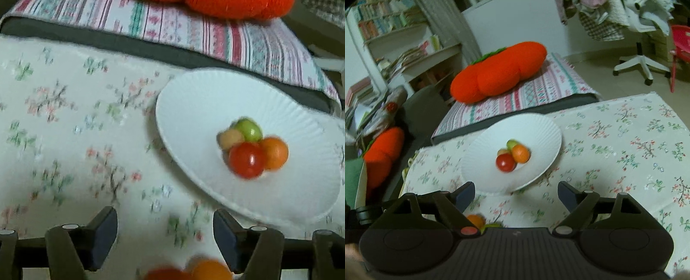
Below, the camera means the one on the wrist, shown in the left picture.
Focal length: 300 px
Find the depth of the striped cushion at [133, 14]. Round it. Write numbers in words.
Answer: Thirty-eight centimetres
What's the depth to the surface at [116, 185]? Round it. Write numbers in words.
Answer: Twenty-five centimetres
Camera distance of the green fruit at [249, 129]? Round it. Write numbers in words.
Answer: Thirty-one centimetres
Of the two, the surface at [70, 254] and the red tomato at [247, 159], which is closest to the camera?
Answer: The surface at [70, 254]
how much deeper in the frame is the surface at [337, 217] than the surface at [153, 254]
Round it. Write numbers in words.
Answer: Nine centimetres
